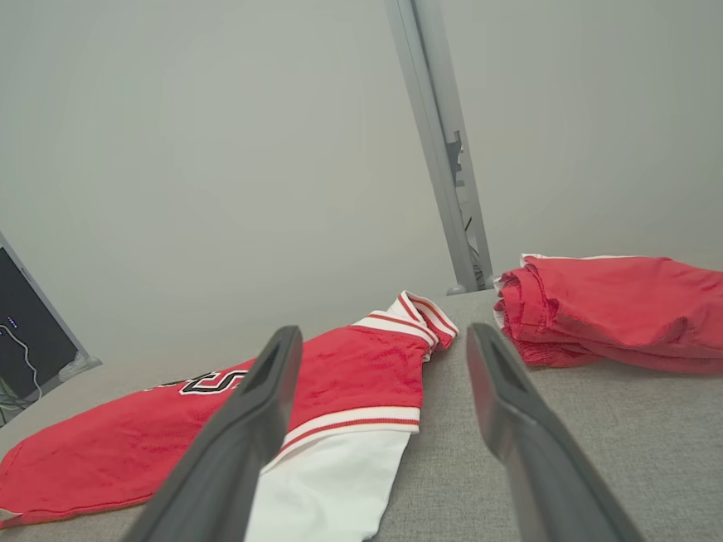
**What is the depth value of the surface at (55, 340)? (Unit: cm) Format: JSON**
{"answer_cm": 154.3}

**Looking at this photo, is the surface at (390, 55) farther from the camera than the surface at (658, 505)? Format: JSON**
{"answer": true}

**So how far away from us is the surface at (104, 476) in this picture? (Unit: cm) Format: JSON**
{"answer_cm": 33.0}

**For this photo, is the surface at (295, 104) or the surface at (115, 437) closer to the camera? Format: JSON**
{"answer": "surface at (115, 437)"}

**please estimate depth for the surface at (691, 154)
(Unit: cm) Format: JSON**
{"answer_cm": 56.9}

